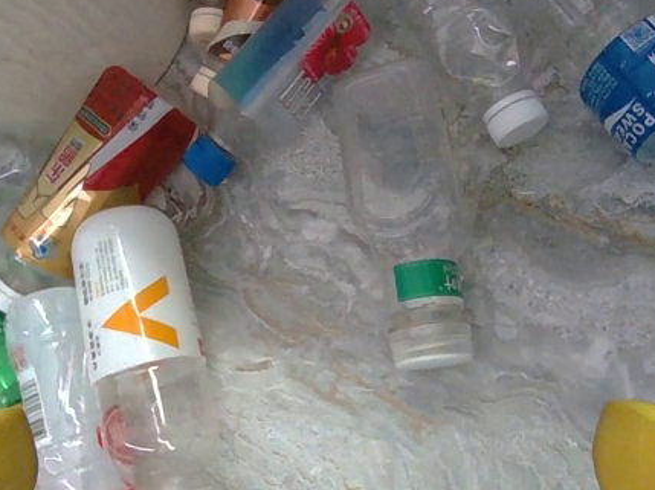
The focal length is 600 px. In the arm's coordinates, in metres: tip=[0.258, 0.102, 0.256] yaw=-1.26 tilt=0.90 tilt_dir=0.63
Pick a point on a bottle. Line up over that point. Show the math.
Bottle: at (406, 208)
Spot straight below the gripper: (491, 448)
Gap right in the picture ≈ -0.022 m
Gap up in the picture ≈ 0.118 m
Picture right, in the arm's axes = (cos(yaw), sin(yaw)) = (cos(-1.26), sin(-1.26)) = (0.306, -0.952)
Picture up, in the arm's axes = (-sin(yaw), cos(yaw)) = (0.952, 0.306)
Move = gap right × picture right + gap up × picture up = -0.022 × (0.306, -0.952) + 0.118 × (0.952, 0.306) = (0.106, 0.057) m
New position = tip + move = (0.258, 0.102) + (0.106, 0.057) = (0.364, 0.159) m
Length of the move = √(0.106² + 0.057²) = 0.120 m
Lined up before the move (within 0.02 m)? 0.120 ≥ 0.02, so no
